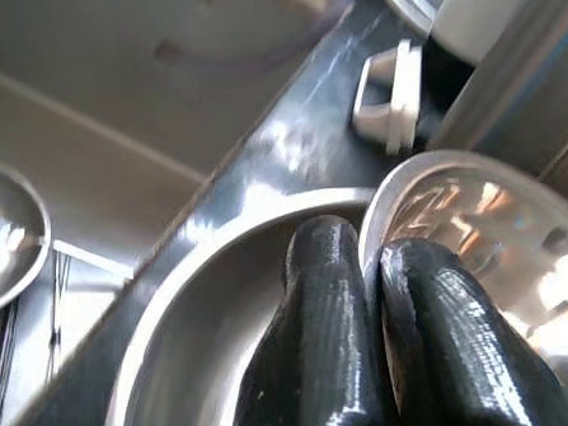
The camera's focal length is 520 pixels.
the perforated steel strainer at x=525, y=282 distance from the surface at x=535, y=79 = 9 cm
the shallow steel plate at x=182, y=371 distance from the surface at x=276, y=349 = 7 cm
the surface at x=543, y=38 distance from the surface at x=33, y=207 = 39 cm
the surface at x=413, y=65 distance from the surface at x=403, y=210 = 16 cm
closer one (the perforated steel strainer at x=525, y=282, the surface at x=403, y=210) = The surface at x=403, y=210
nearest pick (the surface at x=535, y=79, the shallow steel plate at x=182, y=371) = The shallow steel plate at x=182, y=371
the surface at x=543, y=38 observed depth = 20 cm
